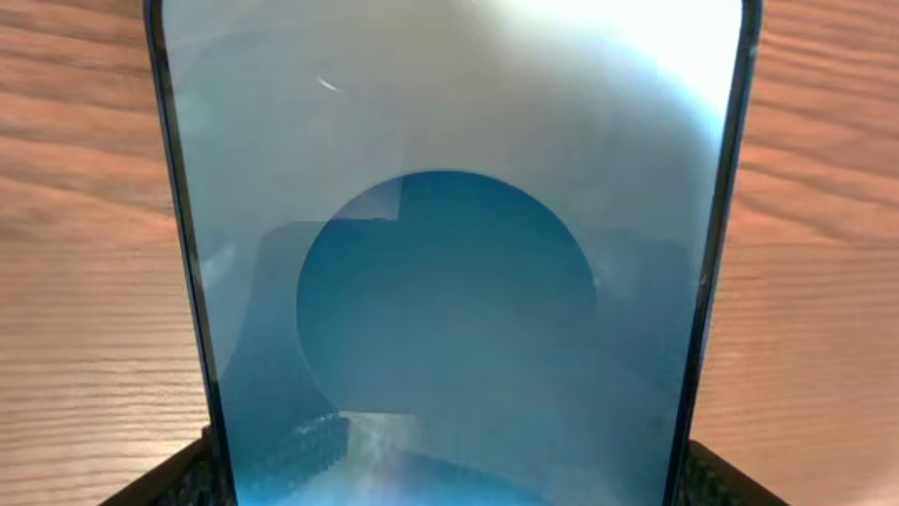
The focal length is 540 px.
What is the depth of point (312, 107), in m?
0.068
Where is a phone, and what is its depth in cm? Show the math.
Pixel: (453, 142)
Endpoints: (188, 281), (713, 281)
Size in the image = 713 - 188 = 525 px
Physical size ≈ 7.4 cm
Distance from the camera = focal length · physical size / size in the image = 540 · 7.4 / 525 = 7.6 cm
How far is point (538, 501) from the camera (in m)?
0.088
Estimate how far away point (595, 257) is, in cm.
7.4
